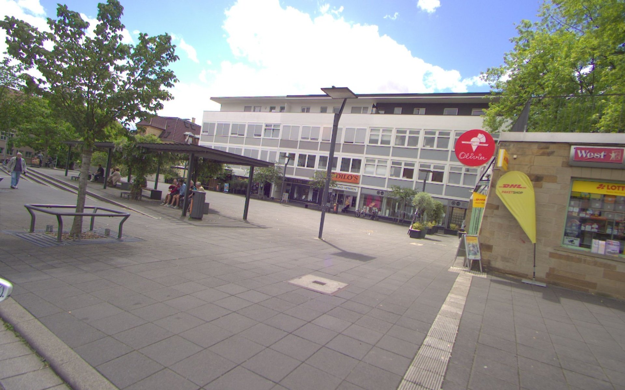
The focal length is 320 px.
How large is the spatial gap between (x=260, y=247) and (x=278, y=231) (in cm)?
367

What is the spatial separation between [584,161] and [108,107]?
1065 cm

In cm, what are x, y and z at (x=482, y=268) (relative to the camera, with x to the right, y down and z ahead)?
(451, 167, 856)

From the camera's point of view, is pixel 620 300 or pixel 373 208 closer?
pixel 620 300

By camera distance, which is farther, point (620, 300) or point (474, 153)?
point (474, 153)

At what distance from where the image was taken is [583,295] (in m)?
6.98

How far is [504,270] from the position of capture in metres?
8.34

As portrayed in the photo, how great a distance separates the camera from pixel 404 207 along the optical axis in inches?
1344

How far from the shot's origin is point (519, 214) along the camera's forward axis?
802 cm

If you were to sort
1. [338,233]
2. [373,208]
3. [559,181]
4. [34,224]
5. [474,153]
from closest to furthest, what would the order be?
[34,224], [559,181], [474,153], [338,233], [373,208]

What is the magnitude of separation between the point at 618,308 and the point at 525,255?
2119 mm

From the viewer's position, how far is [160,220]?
1052cm

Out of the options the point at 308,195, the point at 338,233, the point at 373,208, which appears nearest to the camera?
the point at 338,233

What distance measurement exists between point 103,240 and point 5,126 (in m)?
11.0

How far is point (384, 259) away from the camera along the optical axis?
8.75m

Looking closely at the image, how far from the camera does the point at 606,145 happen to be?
730 centimetres

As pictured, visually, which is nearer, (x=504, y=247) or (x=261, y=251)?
(x=261, y=251)

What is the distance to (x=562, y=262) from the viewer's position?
7681 mm

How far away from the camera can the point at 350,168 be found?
37.2m

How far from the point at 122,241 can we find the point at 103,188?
53.0 ft

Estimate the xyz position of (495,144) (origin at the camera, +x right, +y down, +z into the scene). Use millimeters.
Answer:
(4918, -1533, 8681)

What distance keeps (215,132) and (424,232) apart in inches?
1489

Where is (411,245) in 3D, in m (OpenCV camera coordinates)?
(4.16, 1.70, 13.67)
